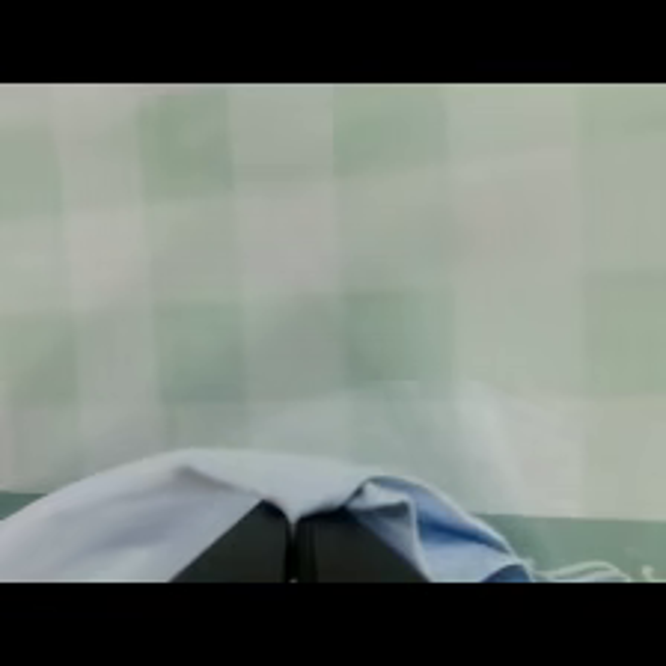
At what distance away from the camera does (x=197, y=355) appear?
10.50 inches

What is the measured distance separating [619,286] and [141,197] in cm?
17.6

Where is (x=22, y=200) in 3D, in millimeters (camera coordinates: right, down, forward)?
(-113, -72, 290)

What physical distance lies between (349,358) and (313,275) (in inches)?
1.29

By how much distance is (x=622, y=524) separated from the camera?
0.709 ft

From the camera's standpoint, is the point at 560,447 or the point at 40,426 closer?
the point at 560,447

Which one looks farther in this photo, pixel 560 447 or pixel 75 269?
pixel 75 269

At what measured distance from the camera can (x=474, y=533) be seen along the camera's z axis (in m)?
0.23

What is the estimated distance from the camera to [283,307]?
0.827ft

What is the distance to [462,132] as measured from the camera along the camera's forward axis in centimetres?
22.3

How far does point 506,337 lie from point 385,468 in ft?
0.20

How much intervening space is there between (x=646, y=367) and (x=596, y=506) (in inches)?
1.85

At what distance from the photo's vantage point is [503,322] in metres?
0.22

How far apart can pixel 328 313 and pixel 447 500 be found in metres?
0.08

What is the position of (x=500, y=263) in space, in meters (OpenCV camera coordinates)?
(0.069, -0.035, 0.223)

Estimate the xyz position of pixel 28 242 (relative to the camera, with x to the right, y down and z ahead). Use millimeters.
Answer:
(-111, -55, 291)

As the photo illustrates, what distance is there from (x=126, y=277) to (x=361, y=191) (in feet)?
0.33

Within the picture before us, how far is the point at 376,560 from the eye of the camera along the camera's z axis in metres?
0.14

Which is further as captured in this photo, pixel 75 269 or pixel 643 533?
pixel 75 269

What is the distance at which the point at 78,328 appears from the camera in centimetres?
28.6

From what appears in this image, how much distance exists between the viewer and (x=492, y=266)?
0.22 m
